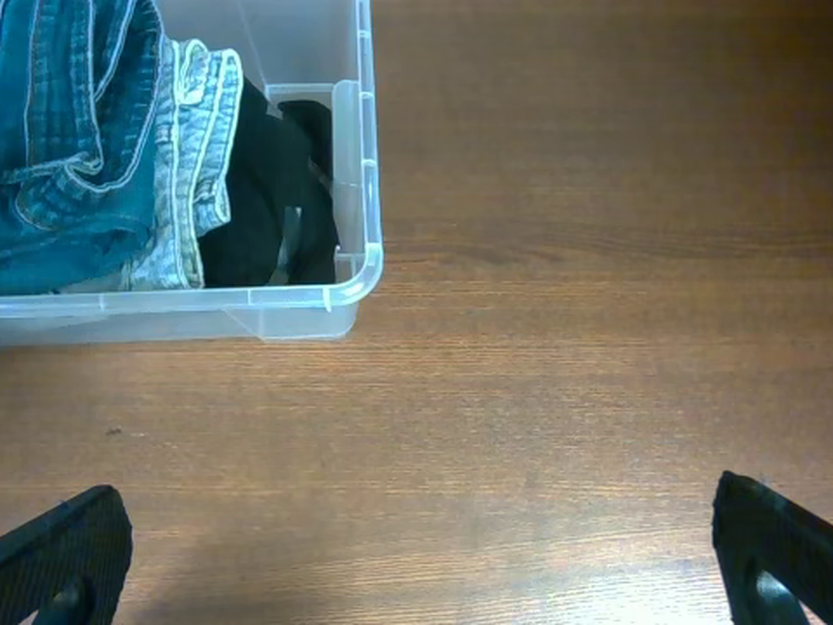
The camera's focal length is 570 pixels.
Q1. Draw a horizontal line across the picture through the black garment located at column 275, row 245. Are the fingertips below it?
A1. Yes.

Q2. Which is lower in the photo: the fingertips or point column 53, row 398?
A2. The fingertips.

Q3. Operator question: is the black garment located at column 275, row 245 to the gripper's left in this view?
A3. Yes.

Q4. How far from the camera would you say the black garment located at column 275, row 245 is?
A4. Roughly 15.1 inches.

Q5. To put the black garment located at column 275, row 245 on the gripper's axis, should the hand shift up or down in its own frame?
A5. Down.

